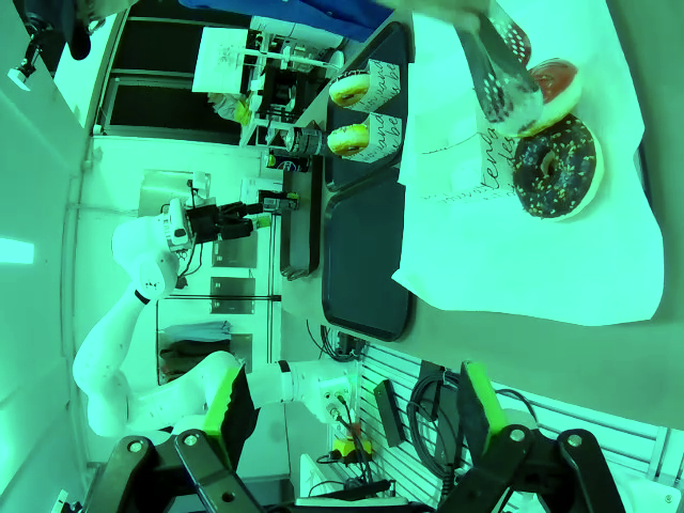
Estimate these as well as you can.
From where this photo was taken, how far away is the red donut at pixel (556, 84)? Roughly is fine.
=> Roughly 25 cm
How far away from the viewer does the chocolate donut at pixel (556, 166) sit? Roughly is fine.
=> Roughly 28 cm
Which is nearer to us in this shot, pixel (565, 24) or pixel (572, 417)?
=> Pixel (565, 24)
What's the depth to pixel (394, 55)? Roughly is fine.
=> Roughly 57 cm
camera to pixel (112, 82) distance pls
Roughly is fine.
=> Roughly 367 cm
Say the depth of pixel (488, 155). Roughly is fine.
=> Roughly 34 cm
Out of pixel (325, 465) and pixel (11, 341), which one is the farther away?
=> Pixel (11, 341)
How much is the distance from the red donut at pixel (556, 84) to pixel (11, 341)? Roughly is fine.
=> Roughly 346 cm
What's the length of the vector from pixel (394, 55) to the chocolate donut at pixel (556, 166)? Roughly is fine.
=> Roughly 41 cm
